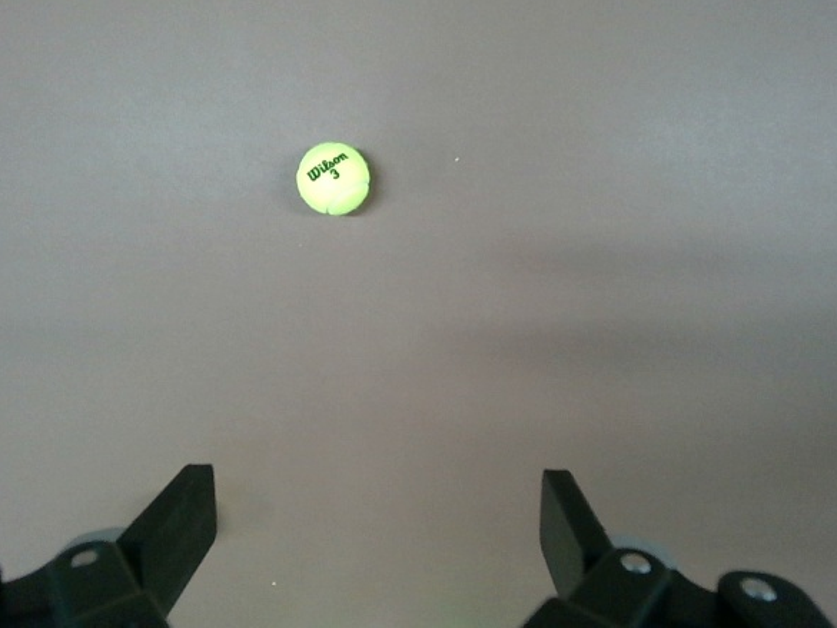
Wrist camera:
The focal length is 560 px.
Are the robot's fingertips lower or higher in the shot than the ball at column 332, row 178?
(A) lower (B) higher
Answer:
A
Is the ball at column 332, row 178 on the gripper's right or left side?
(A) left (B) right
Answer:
A
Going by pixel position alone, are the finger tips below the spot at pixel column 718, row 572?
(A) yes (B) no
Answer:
B
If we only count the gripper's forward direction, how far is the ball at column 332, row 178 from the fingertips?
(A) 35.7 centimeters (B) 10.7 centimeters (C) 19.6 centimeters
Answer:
A
